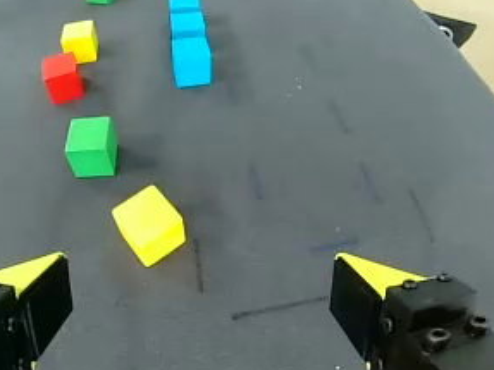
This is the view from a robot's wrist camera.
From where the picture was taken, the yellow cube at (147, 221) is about 19.3 centimeters away.
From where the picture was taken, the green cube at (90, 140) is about 23.3 centimeters away.
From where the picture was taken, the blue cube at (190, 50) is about 29.9 centimeters away.
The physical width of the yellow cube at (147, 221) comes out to 3.2 centimeters.
